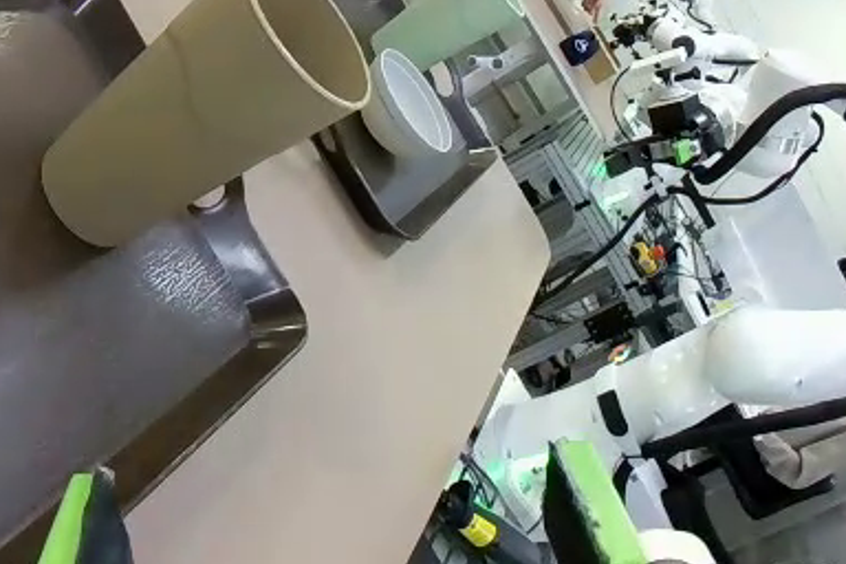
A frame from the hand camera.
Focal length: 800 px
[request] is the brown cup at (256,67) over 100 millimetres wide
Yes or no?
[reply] No
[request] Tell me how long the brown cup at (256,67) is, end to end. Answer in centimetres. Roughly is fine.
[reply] 17 centimetres
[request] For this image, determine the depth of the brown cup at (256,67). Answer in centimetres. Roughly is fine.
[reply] 32 centimetres
